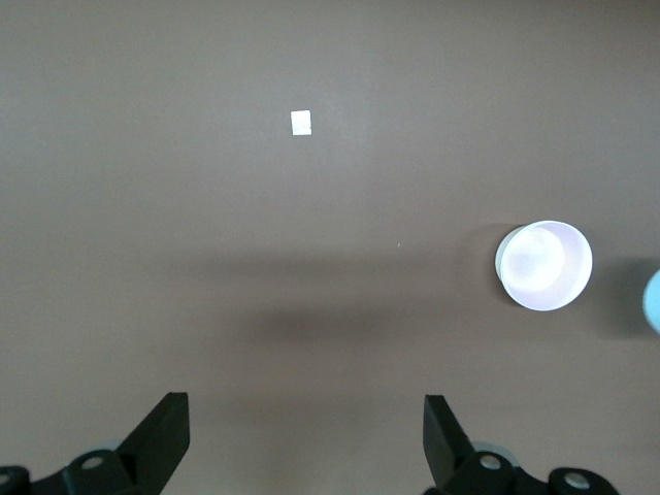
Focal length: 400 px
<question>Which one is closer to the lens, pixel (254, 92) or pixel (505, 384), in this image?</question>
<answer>pixel (254, 92)</answer>
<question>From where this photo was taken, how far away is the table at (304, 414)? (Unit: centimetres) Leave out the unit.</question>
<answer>59</answer>
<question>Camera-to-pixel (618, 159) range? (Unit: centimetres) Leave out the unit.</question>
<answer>54</answer>
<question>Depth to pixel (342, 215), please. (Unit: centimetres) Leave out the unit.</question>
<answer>54</answer>
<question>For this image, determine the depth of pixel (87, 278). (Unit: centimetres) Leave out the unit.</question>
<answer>54</answer>
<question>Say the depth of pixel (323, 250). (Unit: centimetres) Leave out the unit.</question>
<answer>55</answer>
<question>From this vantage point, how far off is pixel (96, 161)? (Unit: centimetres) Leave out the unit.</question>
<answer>51</answer>
